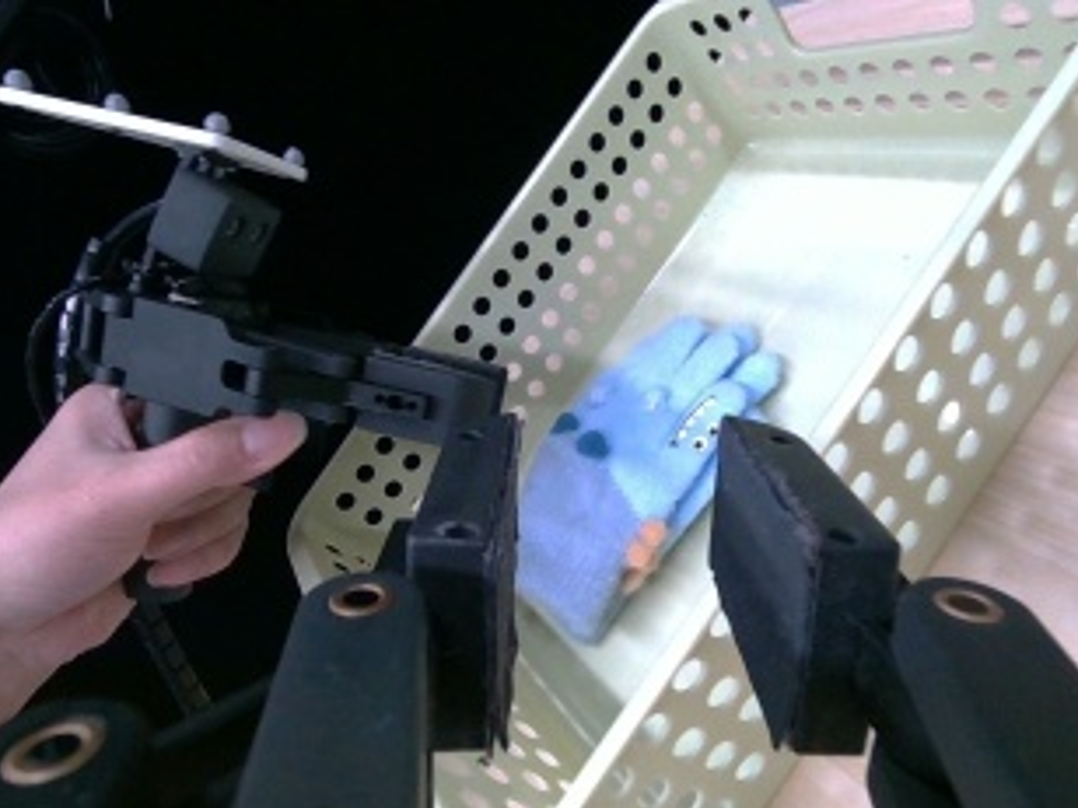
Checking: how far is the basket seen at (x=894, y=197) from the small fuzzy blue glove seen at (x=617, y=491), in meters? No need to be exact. About 0.16 m.
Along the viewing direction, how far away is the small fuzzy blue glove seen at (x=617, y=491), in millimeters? About 282 mm.
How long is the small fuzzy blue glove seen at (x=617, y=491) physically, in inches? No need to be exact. About 5 in.
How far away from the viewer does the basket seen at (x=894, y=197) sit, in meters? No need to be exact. About 0.29 m.
